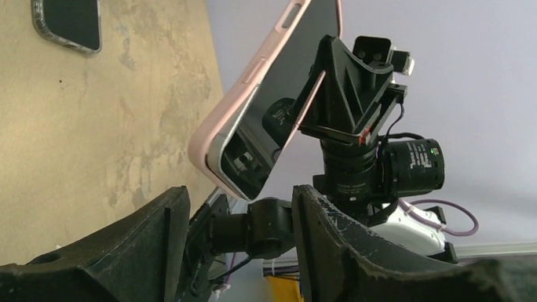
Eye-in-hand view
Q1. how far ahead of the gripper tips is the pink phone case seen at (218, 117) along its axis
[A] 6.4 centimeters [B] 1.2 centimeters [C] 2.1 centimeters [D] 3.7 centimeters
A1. D

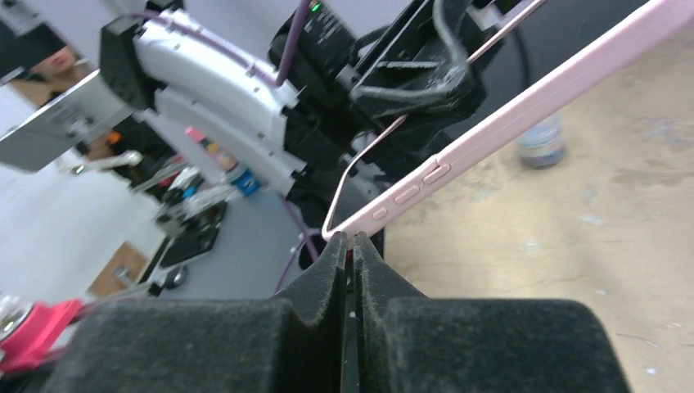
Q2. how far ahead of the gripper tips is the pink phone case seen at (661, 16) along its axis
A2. 2.1 centimeters

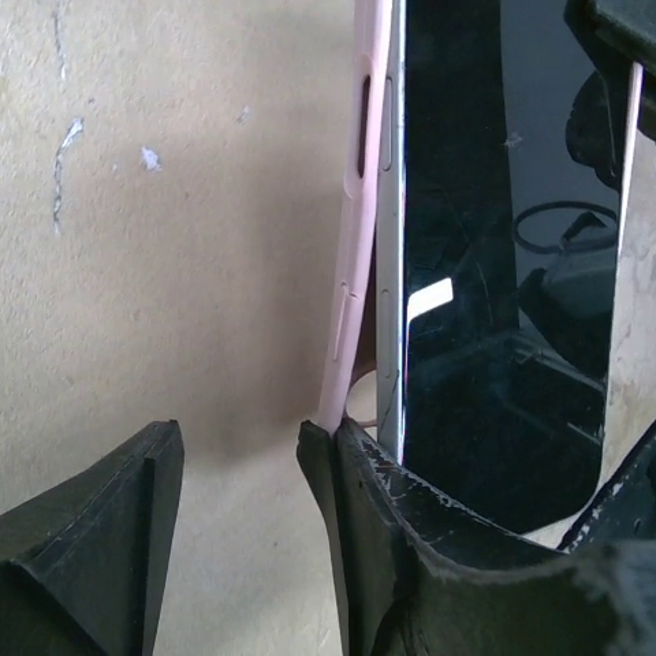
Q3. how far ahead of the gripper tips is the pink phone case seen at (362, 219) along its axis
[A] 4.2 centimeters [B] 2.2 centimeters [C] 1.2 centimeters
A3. B

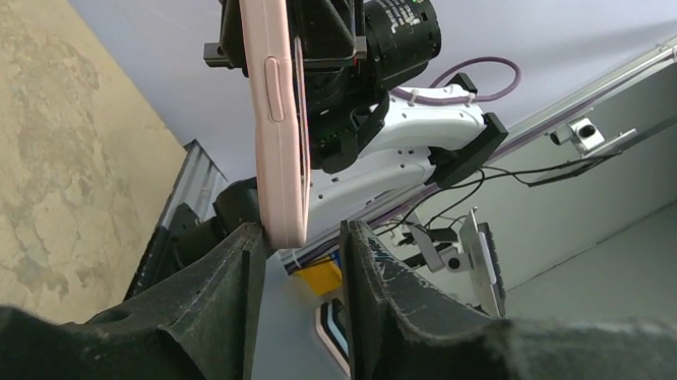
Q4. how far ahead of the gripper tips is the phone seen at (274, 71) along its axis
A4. 1.3 centimeters

